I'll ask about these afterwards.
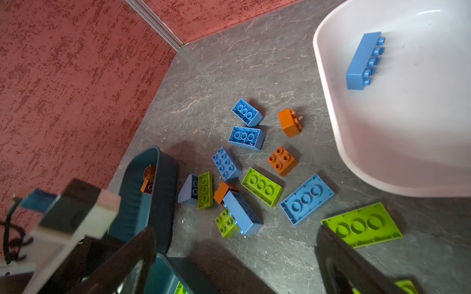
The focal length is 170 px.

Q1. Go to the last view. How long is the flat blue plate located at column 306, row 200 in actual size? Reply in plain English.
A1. The length of the flat blue plate located at column 306, row 200 is about 6.5 cm.

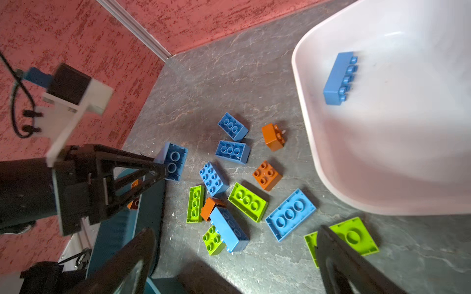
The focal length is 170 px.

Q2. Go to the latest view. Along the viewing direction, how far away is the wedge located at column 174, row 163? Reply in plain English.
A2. Measured from the camera, the wedge located at column 174, row 163 is 24.1 cm away.

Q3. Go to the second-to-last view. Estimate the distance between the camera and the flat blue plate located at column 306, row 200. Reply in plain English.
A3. The flat blue plate located at column 306, row 200 sits 22.0 cm from the camera.

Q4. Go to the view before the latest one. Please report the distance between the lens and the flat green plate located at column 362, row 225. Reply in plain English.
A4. Along the camera's viewing axis, the flat green plate located at column 362, row 225 is 17.5 cm out.

